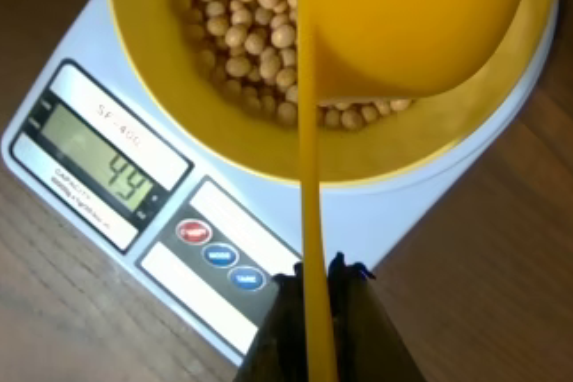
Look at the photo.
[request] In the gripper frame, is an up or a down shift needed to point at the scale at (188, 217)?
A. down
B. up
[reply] A
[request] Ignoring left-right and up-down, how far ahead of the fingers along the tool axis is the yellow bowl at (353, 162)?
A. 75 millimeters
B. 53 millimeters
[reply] A
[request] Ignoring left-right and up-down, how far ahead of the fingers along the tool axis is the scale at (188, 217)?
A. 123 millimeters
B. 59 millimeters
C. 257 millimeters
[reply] A
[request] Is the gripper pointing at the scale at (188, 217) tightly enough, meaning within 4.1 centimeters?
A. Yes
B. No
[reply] B
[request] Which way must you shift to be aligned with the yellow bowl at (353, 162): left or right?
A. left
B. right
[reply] B
